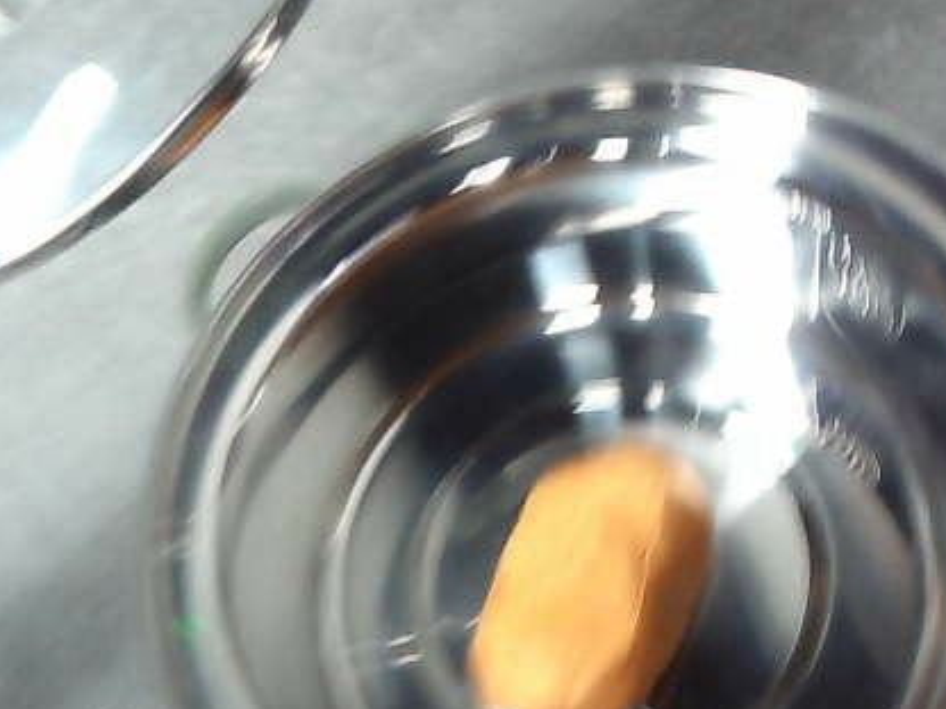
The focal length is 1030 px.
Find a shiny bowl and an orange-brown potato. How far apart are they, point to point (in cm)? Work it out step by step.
Shiny bowl: pixel (710, 264), depth ≈ 30.7 cm
Orange-brown potato: pixel (606, 562), depth ≈ 27.9 cm
Offset in the image plane ≈ 9.5 cm
Depth offset = 30.7 - 27.9 = 2.8 cm
Total distance = √(offset in the image plane² + depth offset²) = √(9.5² + 2.8²) = 9.9 cm
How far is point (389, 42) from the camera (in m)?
0.524
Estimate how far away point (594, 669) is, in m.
0.273
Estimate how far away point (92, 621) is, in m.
0.457
